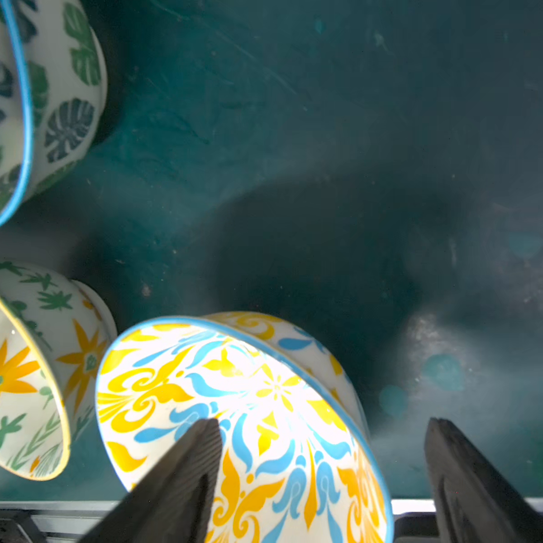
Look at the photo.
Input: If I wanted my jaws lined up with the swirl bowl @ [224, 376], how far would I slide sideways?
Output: 4.3 cm left
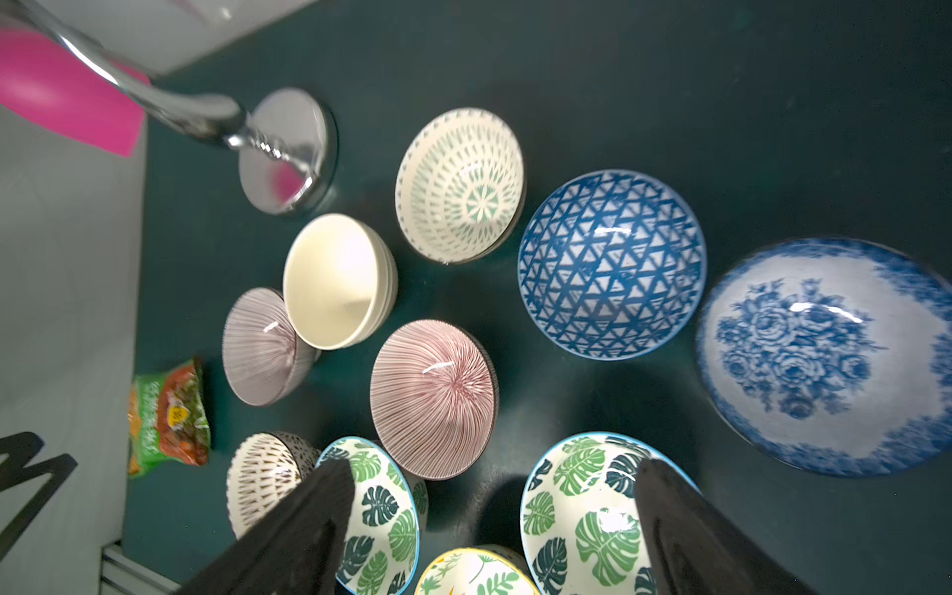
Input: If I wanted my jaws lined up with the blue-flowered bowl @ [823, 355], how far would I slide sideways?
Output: 21.3 cm right
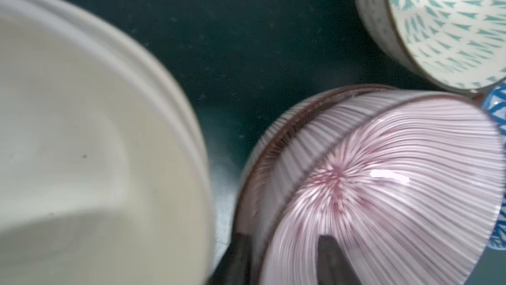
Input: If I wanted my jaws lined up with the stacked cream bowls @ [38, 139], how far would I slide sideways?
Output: 10.7 cm left
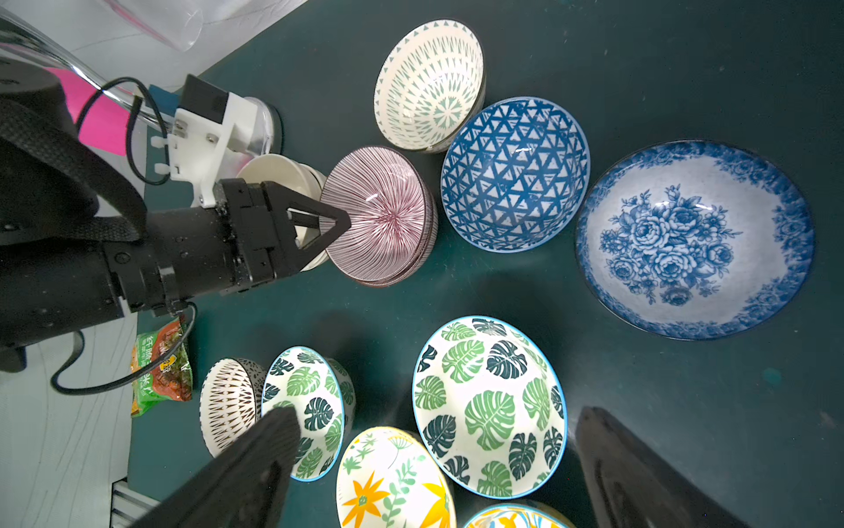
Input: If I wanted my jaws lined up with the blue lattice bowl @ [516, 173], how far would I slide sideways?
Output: 7.4 cm right
